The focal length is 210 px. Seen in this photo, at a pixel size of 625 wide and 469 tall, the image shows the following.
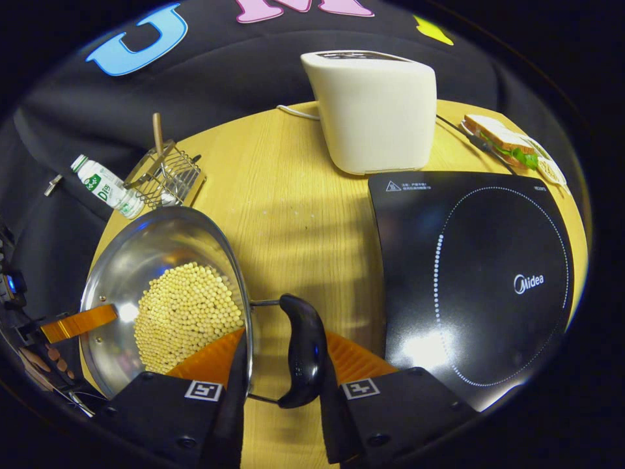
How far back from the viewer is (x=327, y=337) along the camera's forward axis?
0.390 feet

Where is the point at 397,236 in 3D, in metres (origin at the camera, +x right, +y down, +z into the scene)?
(0.066, 0.001, 0.153)

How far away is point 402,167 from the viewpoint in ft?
0.743

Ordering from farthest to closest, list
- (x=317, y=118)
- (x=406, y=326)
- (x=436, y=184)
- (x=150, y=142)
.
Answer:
(x=150, y=142)
(x=317, y=118)
(x=436, y=184)
(x=406, y=326)

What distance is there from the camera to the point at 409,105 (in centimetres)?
14.8

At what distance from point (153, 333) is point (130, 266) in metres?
0.106

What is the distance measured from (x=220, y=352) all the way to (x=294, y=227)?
170mm

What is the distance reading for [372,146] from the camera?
0.204 meters

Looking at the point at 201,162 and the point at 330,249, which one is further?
the point at 201,162

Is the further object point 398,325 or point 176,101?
point 176,101

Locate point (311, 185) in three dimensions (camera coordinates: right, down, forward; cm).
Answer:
(0.0, -7.2, 26.6)

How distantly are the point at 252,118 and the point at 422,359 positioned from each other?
1.862 ft

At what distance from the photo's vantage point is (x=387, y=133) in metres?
0.184

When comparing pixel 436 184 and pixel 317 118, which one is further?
pixel 317 118

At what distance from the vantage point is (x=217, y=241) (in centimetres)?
14.4

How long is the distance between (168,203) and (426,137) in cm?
38.2

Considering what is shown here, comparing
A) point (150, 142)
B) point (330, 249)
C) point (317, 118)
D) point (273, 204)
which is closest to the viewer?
point (330, 249)

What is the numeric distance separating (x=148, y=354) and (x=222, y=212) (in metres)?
0.247

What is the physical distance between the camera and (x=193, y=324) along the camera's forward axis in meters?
0.170

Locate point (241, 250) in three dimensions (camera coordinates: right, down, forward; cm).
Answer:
(-8.3, 2.1, 23.6)

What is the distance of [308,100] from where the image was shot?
1.594ft

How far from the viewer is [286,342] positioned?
0.169 metres

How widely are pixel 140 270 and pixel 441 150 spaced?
1.560 feet
